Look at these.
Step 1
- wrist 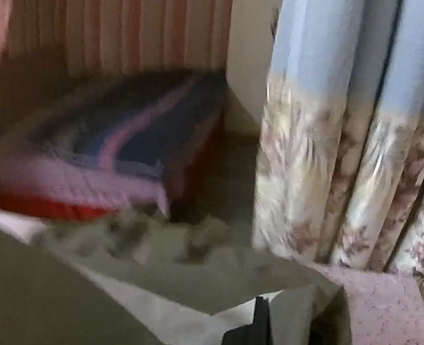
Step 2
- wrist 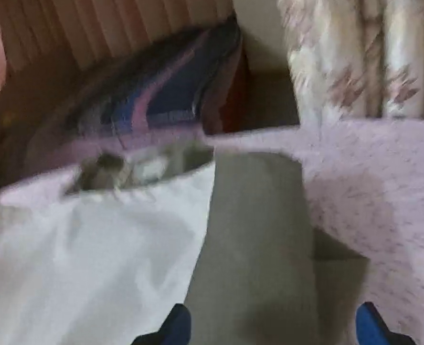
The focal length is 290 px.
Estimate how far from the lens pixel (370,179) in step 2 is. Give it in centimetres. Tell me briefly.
Somewhere near 26.2 cm.
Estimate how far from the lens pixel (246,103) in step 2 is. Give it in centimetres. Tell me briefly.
About 210.5 cm from the camera.
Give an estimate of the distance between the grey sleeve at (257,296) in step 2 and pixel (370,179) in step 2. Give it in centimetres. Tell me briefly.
About 18.3 cm, straight-line.
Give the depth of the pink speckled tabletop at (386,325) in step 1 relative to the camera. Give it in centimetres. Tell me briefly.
Estimated at 27.3 cm.
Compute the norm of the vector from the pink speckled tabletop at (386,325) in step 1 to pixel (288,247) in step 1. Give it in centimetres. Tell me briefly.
approx 16.8 cm
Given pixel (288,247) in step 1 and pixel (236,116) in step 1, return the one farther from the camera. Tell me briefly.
Farther: pixel (236,116) in step 1
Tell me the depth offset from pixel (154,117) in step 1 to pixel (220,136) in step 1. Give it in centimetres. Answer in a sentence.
It's 76.1 cm farther away.
